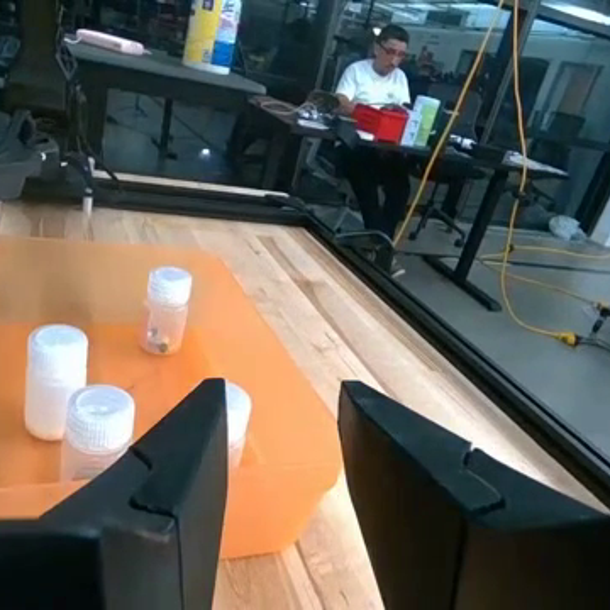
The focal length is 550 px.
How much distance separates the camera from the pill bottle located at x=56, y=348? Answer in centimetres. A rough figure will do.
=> 30
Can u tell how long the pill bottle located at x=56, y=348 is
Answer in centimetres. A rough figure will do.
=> 7
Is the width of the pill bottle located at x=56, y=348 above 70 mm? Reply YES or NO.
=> NO
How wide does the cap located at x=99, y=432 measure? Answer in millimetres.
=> 30
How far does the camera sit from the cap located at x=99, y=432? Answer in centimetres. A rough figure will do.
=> 25
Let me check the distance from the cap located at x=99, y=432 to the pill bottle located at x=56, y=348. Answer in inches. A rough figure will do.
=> 3
